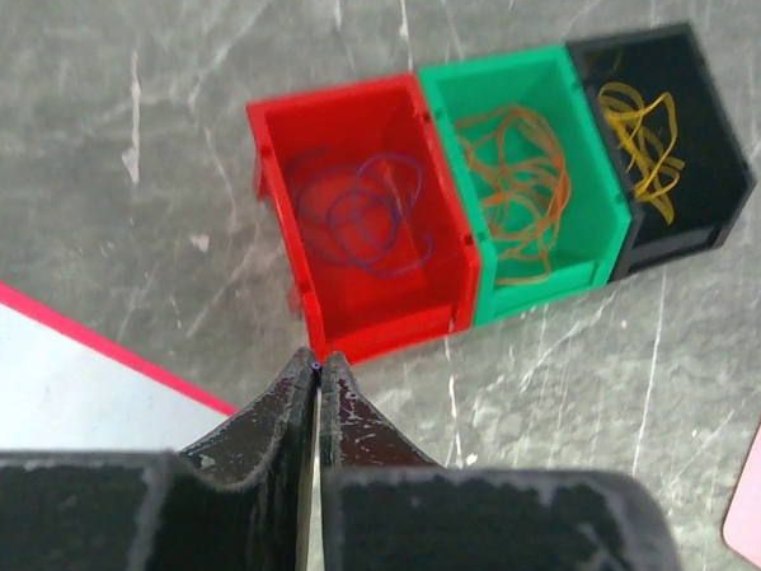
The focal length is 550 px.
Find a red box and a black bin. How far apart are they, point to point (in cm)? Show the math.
Red box: pixel (384, 303), depth ≈ 42.1 cm
Black bin: pixel (649, 60), depth ≈ 45.1 cm
Offset in the image plane ≈ 30.0 cm
Depth offset = 45.1 − 42.1 = 3.0 cm
Straight-line distance = √(offset in the image plane² + depth offset²) = √(30.0² + 3.0²) = 30.1 cm
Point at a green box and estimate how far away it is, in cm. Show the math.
Location: (530, 79)
Edge pixels: (504, 55), (558, 298)
Span in pixels = √((558 − 504)² + (298 − 55)²) = 249 px
Real span ≈ 18.2 cm
Distance = focal length × real span ÷ span in pixels = 550 × 18.2 ÷ 249 = 40.2 cm
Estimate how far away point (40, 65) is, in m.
0.403
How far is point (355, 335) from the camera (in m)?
0.373
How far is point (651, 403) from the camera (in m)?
0.455
